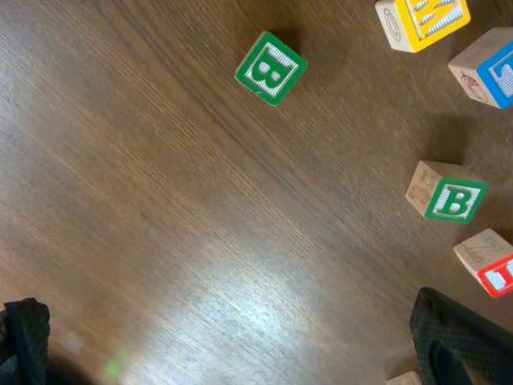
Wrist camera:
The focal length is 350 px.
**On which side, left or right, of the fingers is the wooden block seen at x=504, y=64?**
right

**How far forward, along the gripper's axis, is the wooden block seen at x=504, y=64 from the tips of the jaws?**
about 12.2 centimeters

